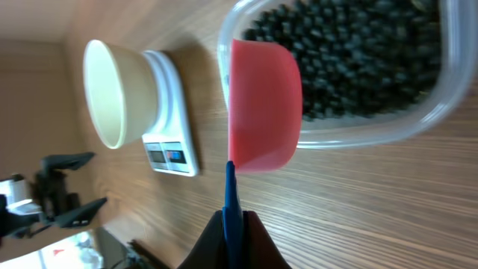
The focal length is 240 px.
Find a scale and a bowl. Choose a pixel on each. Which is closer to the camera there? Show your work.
Scale: pixel (166, 138), depth ≈ 42.0 cm
Bowl: pixel (120, 85), depth ≈ 31.7 cm
Comparison: 31.7 < 42.0
Closer to the camera: bowl
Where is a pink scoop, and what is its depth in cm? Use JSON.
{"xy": [264, 85], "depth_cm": 11.8}
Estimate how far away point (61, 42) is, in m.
0.944
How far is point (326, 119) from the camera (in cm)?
19.4
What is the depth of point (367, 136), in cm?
13.9
